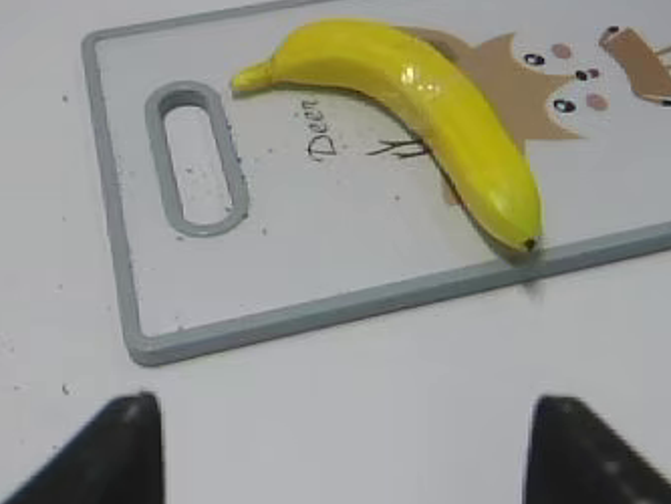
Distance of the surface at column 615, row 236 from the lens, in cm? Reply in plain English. The range from the camera to the surface at column 615, row 236 is 44.5 centimetres.
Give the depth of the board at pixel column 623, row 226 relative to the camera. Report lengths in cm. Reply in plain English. Looking through the camera, the board at pixel column 623, row 226 is about 45.0 centimetres away.
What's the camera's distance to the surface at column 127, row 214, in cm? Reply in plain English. The distance from the camera to the surface at column 127, row 214 is 45.7 centimetres.
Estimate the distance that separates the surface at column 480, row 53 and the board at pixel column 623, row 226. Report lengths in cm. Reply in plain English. The 3D distance between the surface at column 480, row 53 and the board at pixel column 623, row 226 comes to 13.4 centimetres.
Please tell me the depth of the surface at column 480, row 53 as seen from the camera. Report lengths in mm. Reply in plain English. The surface at column 480, row 53 sits 529 millimetres from the camera.
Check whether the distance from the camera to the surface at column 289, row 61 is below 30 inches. yes
